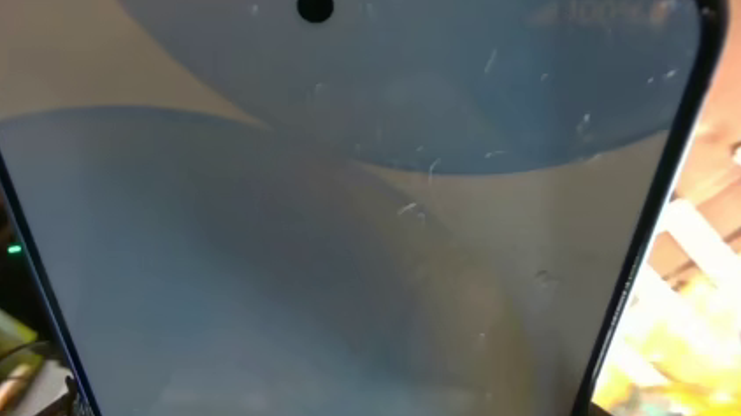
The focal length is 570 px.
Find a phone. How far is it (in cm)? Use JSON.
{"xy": [334, 134], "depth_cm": 6.2}
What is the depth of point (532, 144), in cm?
6.1
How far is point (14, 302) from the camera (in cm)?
44.8
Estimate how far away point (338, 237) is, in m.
0.068
